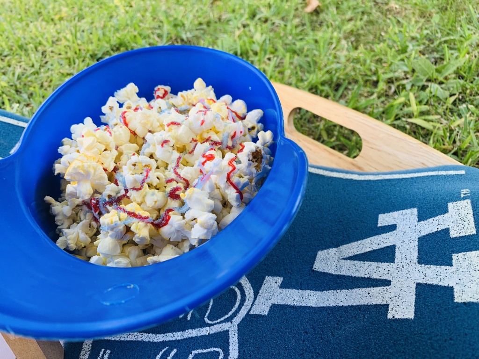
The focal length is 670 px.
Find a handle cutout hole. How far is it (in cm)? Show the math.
Location: (327, 133)
Endpoints: (293, 115), (360, 150)
Span in pixels = sqrt((360 - 293)^2 + (150 - 115)^2) = 76 px
True span ≈ 8.0 cm
Distance from the camera = focal length * true span / span in pixels = 670 * 8.0 / 76 = 70.5 cm
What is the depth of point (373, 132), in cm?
60.9
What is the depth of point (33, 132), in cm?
49.4
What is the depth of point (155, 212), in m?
0.463
